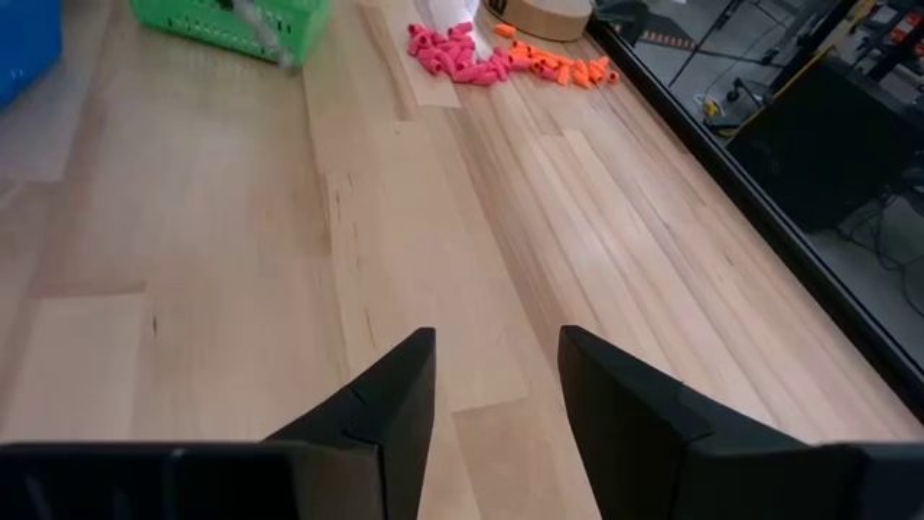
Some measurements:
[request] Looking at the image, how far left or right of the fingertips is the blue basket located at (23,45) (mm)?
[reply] Left: 266 mm.
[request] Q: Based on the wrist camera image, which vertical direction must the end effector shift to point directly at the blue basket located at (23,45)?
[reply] Up.
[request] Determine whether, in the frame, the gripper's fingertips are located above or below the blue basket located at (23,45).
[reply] Below.
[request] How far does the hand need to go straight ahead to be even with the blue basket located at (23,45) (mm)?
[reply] About 204 mm.
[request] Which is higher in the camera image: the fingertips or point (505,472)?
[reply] The fingertips.
